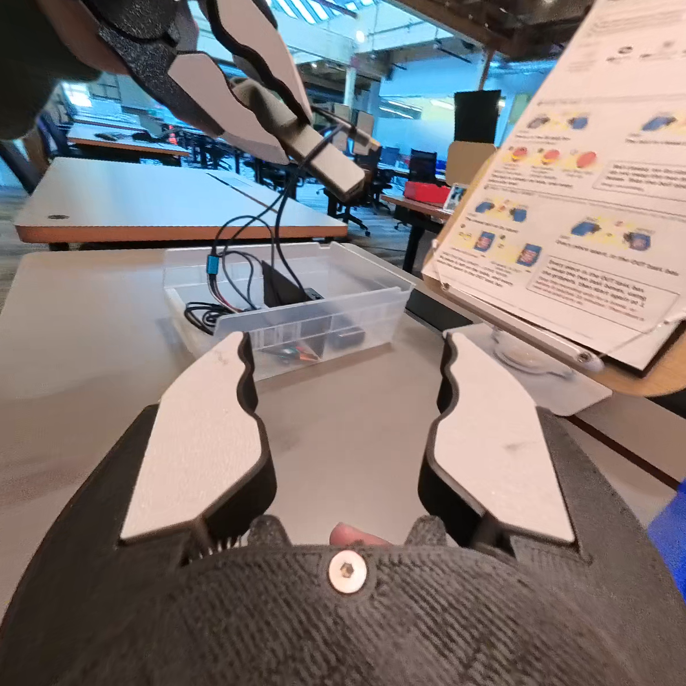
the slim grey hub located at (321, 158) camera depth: 9.7 inches.
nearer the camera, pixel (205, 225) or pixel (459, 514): Pixel (459, 514).
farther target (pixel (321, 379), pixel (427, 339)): Pixel (427, 339).
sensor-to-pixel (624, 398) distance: 18.0 inches.
